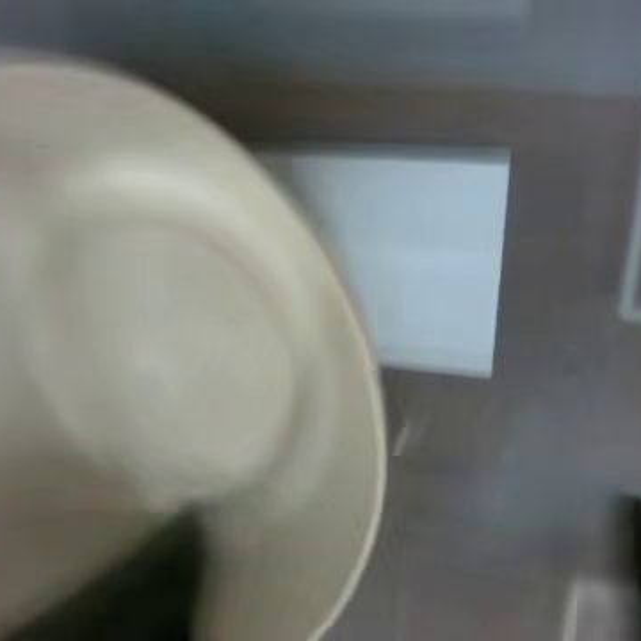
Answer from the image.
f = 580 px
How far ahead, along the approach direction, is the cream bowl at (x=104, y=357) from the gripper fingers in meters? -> 0.121 meters
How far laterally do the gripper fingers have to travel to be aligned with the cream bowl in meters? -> left 0.114 meters
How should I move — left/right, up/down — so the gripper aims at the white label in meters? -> right 0.001 meters and up 0.006 meters
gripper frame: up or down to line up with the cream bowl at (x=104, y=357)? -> down
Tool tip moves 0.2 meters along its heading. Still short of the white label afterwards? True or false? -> false
